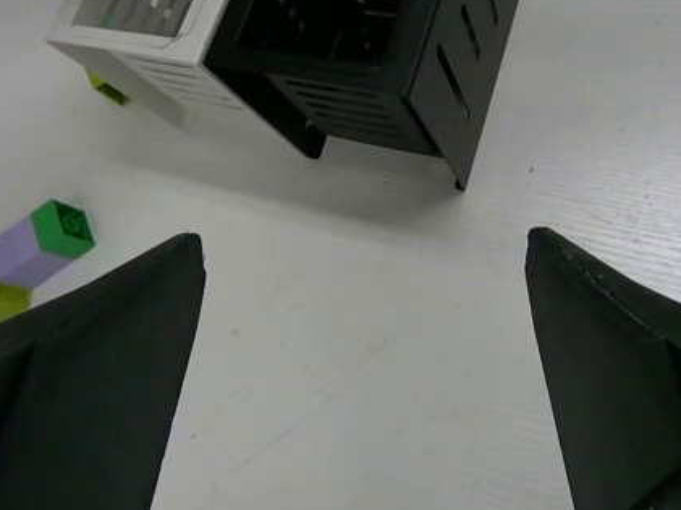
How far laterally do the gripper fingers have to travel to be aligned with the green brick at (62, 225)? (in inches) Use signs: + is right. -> -8.4
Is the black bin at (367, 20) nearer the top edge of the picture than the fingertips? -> yes
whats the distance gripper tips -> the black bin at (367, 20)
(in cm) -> 26.2
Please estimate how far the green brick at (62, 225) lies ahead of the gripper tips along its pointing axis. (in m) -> 0.162
